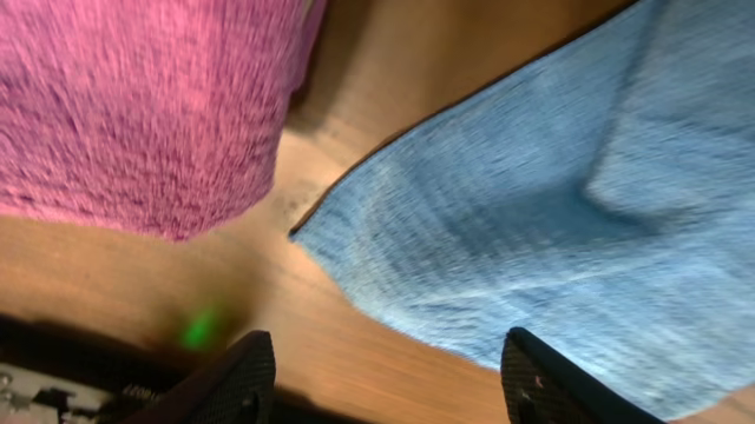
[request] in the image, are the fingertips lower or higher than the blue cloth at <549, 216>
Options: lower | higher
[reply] lower
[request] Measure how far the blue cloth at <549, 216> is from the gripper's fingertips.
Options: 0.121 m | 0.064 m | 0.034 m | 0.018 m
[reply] 0.121 m
